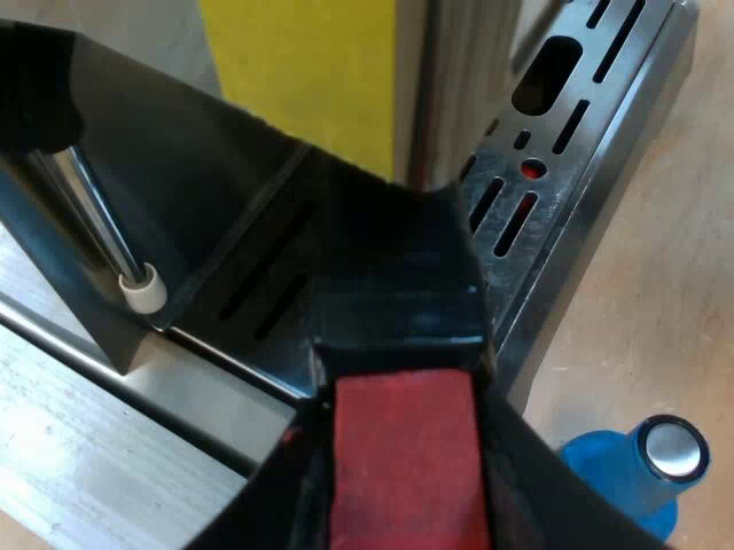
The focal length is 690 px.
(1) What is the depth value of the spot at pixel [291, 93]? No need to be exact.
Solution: 3 in, roughly.
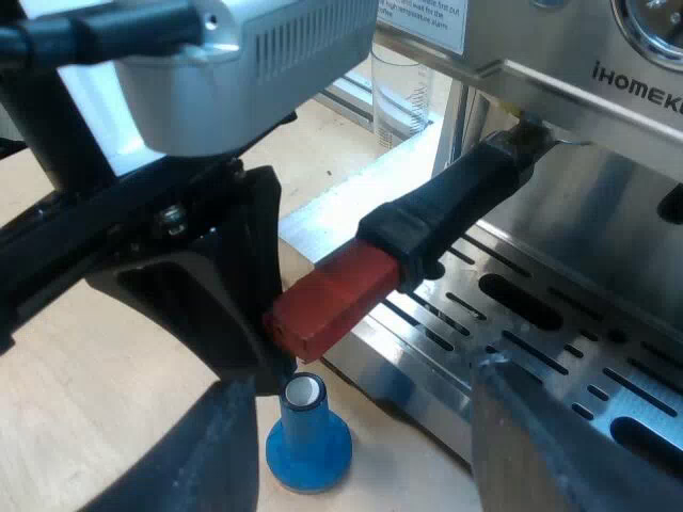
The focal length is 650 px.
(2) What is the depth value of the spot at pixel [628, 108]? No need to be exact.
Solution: 8 in, roughly.
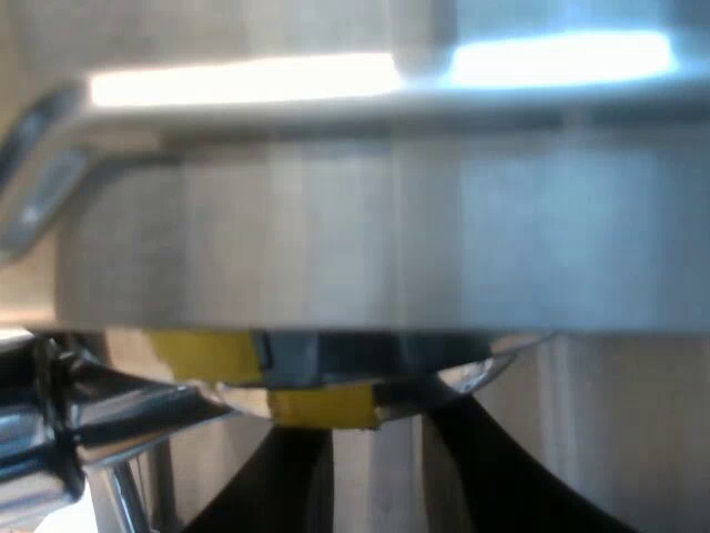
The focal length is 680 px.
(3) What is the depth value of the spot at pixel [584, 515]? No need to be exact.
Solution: 3 in, roughly.
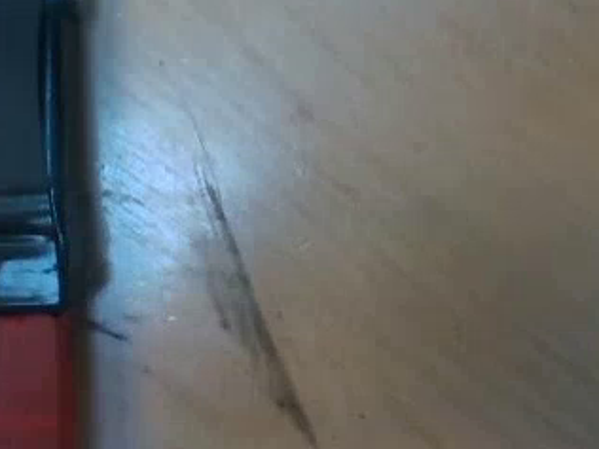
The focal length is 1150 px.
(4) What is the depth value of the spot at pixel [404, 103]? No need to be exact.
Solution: 11 in, roughly.
